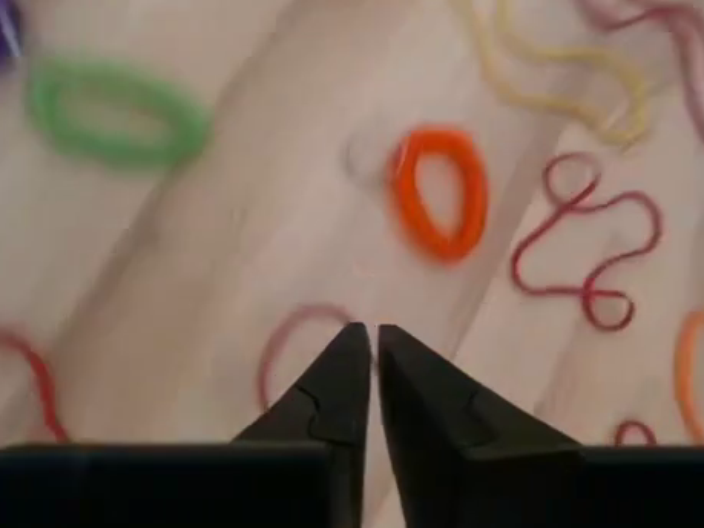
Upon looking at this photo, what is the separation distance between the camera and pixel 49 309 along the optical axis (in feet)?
0.548

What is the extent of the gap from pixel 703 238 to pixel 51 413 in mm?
308

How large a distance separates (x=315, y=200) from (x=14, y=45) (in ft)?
0.400

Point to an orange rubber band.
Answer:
(439, 191)

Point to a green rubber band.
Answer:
[117, 112]

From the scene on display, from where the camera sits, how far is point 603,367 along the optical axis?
235 mm

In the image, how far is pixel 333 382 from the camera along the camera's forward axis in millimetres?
76

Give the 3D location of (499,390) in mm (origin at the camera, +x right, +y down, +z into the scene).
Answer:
(63, 55, 217)

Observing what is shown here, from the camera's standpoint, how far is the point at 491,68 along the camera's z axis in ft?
0.769

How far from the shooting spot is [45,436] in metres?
0.163

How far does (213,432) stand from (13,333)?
0.077 metres

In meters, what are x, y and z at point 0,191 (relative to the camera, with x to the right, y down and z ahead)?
(-0.122, -0.025, 0.166)

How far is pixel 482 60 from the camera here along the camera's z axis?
0.233 m

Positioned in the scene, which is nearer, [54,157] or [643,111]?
[54,157]

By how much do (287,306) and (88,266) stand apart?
74 mm

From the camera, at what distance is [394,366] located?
0.282 ft

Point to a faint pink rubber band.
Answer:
(293, 344)

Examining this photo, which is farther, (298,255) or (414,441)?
(298,255)

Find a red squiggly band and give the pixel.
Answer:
(588, 246)

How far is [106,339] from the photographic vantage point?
0.172 m

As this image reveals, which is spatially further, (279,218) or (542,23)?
(542,23)
